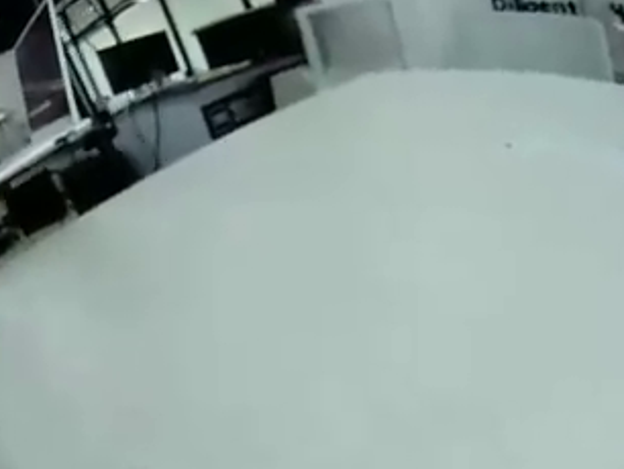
The camera is separated from point 60,43 by 54.3 centimeters.
The camera's distance to point 196,251 comes out to 35.5 centimeters.
Point 482,170 lies at roughly 39.9 centimeters from the camera.
In the comparison between point 506,449 and point 465,164, the closer to the camera is point 506,449.
The distance separating point 133,359 and point 482,170 is roughly 35.0 centimeters.
Between point 264,96 and point 133,359, the one lying at greater depth is point 264,96.
Straight-line distance, point 60,43 to point 196,251: 46.3 centimeters.
The segment joining point 465,164 and point 506,449 has a length of 31.9 centimeters.
